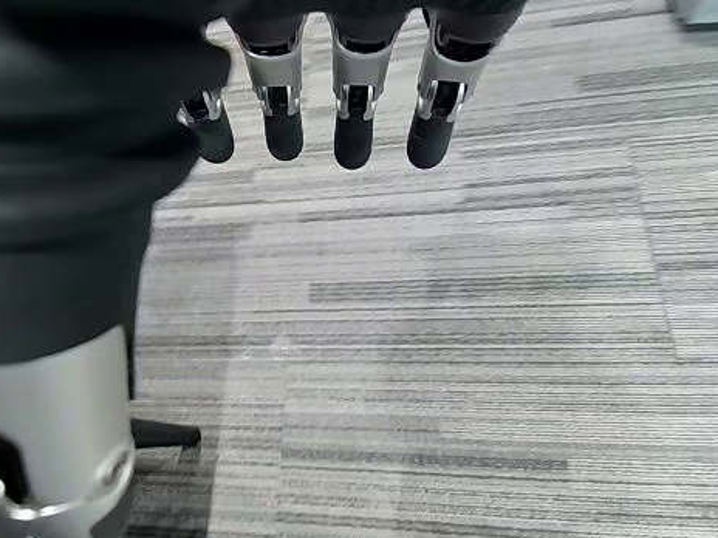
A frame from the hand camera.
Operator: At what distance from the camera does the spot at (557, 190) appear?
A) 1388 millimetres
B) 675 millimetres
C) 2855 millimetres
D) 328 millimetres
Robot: B)
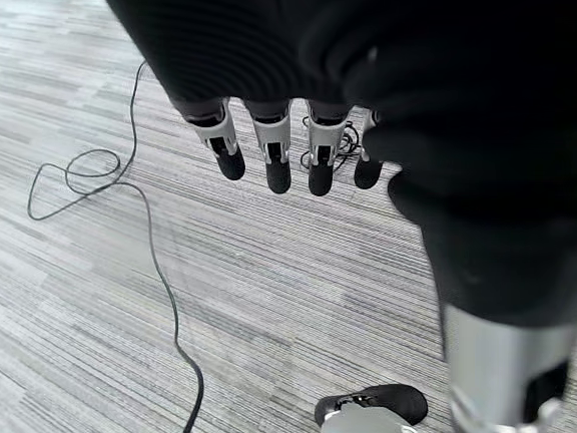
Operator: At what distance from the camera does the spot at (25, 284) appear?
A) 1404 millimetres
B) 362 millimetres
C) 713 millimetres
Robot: C)
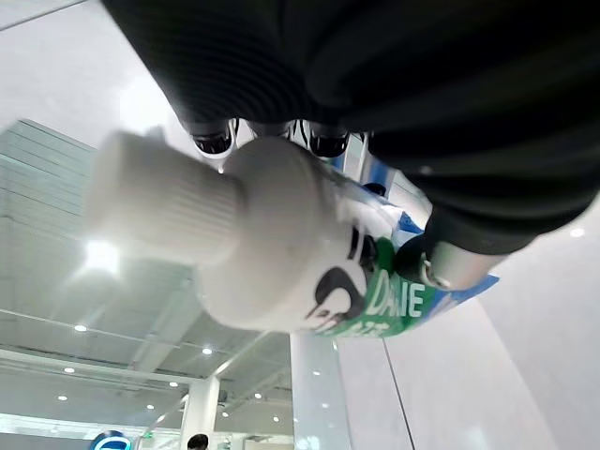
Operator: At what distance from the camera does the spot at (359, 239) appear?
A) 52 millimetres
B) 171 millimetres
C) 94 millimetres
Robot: C)
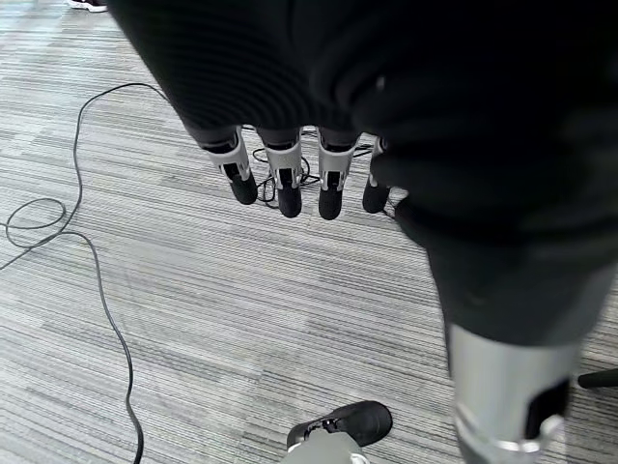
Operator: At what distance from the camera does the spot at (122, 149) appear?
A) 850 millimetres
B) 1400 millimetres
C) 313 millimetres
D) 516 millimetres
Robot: A)
